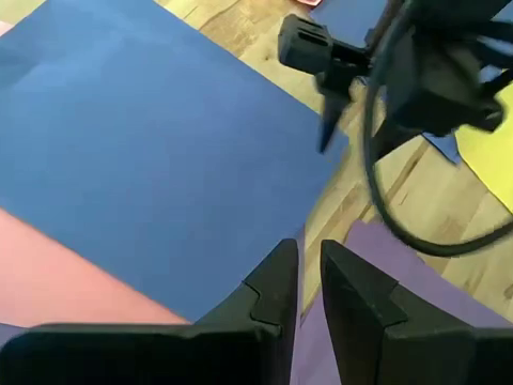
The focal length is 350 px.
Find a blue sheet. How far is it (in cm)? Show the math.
Location: (108, 126)
Endpoints: (65, 244), (196, 32)
Apparent size = √((196 - 65)² + (244 - 32)²) = 249 px
Real size ≈ 23.2 cm
Distance from the camera = focal length × real size / apparent size = 350 × 23.2 / 249 = 32.6 cm
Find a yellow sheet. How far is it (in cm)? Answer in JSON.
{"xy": [504, 154], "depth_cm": 42.6}
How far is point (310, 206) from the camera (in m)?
0.339
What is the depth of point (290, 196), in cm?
33.6
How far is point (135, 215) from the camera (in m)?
0.293
